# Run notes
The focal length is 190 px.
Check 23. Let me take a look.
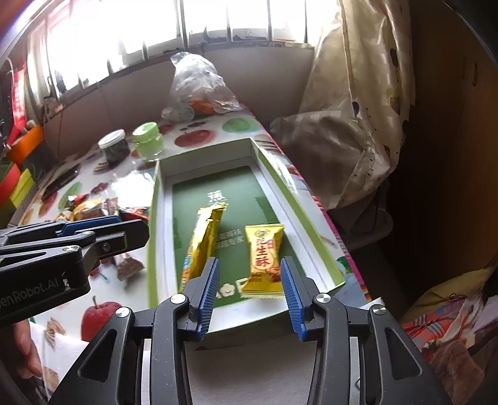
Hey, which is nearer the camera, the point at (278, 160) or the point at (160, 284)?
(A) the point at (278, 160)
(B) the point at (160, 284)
(B)
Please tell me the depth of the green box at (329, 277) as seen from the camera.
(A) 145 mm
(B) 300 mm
(A)
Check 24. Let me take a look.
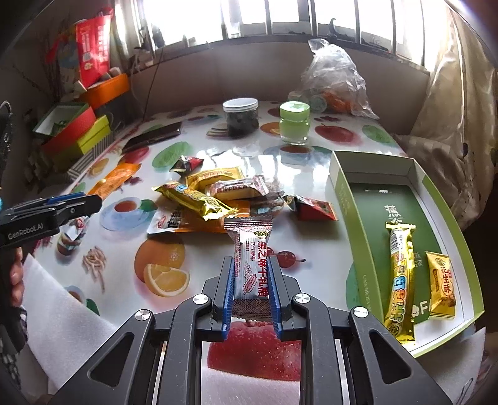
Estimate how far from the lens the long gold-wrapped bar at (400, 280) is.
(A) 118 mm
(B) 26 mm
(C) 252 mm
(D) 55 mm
(A)
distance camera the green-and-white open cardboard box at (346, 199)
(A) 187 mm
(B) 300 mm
(A)
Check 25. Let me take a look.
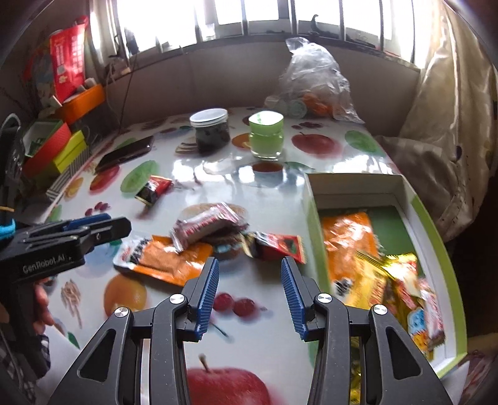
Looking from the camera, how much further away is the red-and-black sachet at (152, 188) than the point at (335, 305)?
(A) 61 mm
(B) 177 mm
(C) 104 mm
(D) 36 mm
(B)
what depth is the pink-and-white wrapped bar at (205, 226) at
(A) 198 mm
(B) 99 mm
(A)
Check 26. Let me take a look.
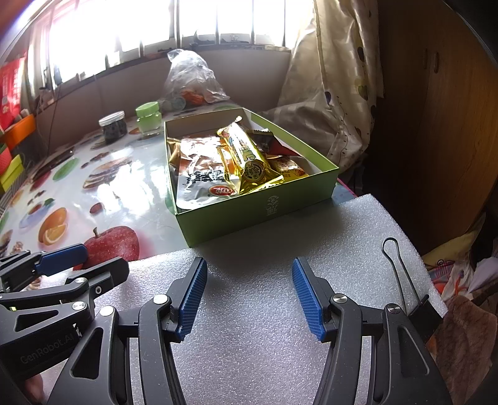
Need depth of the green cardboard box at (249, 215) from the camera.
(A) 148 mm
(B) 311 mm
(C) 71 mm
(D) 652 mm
(A)
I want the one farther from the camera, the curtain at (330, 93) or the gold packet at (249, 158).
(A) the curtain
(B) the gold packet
(A)
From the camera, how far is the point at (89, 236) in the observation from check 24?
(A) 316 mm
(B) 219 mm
(B)
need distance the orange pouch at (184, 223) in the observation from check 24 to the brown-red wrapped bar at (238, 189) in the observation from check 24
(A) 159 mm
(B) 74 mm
(B)
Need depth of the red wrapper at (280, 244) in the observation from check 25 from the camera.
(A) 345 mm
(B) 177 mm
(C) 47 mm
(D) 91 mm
(B)
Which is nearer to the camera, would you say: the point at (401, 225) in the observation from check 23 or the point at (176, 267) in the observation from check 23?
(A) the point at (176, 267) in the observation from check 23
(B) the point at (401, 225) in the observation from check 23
(A)
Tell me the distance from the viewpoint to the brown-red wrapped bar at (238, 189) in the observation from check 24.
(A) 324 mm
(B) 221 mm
(B)
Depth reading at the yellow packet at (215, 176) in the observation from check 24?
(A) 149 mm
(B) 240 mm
(B)
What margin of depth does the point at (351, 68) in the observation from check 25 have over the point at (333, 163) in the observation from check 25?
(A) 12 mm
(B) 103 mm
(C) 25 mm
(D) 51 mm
(B)
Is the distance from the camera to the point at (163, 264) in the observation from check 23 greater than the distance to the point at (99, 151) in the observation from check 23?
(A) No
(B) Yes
(A)
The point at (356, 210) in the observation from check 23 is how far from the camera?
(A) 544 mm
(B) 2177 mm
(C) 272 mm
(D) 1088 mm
(A)
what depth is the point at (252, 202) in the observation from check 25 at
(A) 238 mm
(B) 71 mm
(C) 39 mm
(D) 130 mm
(A)
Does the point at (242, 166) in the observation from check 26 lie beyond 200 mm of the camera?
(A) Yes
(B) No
(B)
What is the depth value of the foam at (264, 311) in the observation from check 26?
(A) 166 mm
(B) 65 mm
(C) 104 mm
(C)
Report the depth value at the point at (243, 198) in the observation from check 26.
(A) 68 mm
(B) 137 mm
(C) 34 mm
(B)
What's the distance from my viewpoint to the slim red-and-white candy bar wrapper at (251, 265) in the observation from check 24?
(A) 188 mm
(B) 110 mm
(B)
